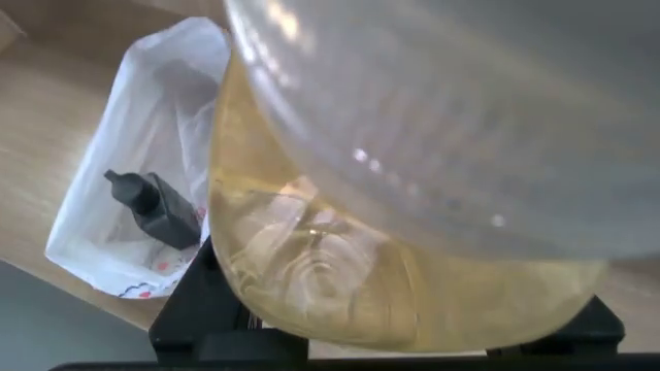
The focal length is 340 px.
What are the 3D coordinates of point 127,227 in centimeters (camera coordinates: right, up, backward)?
(-24.9, -5.0, -41.7)

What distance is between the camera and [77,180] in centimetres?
34.2

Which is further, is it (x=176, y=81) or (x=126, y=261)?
(x=176, y=81)

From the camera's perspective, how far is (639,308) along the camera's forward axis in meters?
0.395

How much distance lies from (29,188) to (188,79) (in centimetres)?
27.9

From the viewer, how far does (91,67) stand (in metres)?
0.592

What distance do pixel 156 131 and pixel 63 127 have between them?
205 mm

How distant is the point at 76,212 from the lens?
34.0 centimetres

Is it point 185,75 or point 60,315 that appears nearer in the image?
point 185,75

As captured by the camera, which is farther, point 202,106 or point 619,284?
point 202,106

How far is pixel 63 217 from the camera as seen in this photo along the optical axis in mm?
325

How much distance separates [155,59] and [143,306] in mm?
318

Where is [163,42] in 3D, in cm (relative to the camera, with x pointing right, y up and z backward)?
(-21.8, 19.0, -44.2)

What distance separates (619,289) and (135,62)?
2.179 ft

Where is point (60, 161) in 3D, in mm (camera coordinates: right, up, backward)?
(-404, 39, -505)

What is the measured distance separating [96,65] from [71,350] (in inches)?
35.45

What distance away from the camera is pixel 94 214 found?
36.3cm

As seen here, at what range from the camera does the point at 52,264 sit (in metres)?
0.434

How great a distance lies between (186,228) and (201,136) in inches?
6.55

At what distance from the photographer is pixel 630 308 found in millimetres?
394

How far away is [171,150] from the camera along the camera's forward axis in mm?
473

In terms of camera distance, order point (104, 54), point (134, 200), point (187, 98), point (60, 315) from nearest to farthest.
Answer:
1. point (134, 200)
2. point (187, 98)
3. point (104, 54)
4. point (60, 315)

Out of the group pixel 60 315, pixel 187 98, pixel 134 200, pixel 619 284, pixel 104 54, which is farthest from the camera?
pixel 60 315
